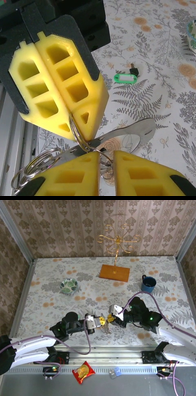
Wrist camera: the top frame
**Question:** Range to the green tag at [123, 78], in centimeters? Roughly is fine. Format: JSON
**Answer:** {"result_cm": 33}

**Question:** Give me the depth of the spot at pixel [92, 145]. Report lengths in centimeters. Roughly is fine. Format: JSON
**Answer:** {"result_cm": 9}

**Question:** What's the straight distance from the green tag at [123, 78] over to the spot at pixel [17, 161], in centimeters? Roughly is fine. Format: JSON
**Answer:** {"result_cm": 24}

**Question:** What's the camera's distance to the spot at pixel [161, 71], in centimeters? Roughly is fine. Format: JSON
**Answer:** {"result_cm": 35}

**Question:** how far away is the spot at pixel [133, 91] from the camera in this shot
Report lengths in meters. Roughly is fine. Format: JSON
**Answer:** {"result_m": 0.32}

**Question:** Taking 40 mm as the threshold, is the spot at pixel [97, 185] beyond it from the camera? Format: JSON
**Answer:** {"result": true}

